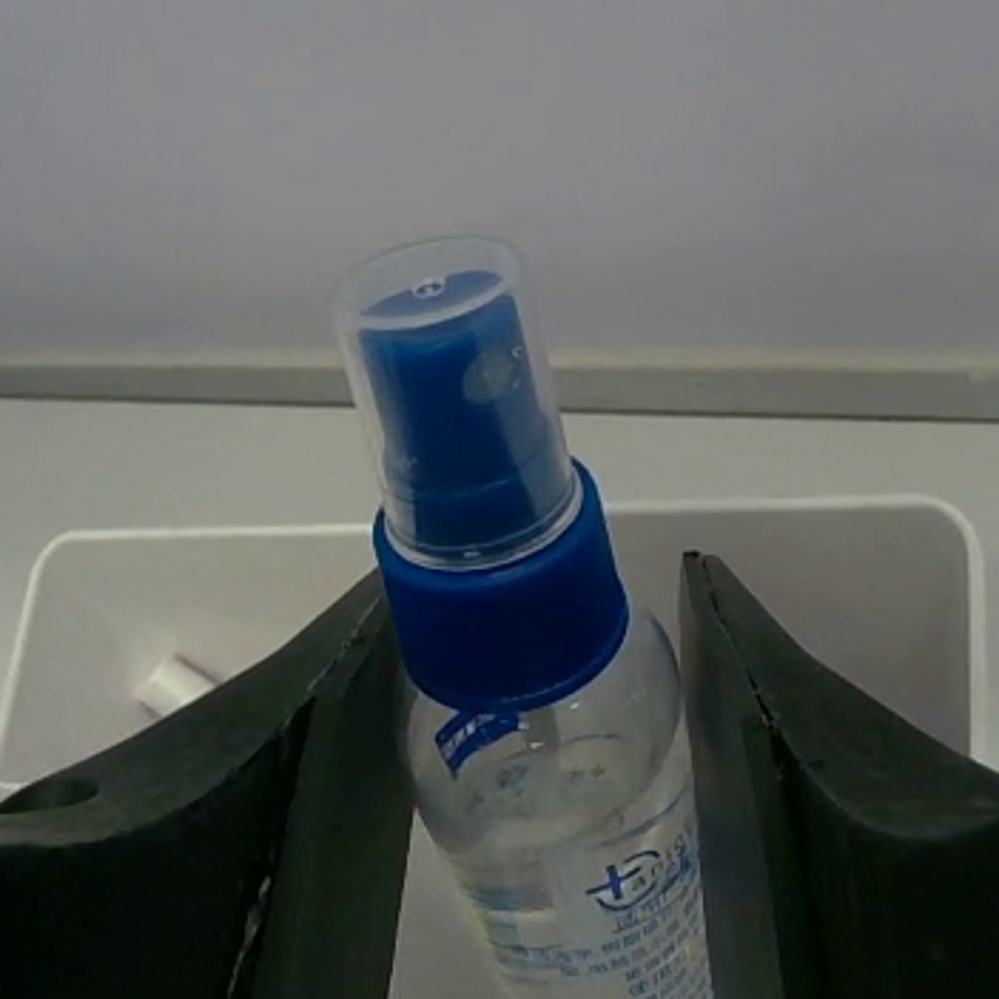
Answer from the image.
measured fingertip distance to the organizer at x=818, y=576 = 6.1 cm
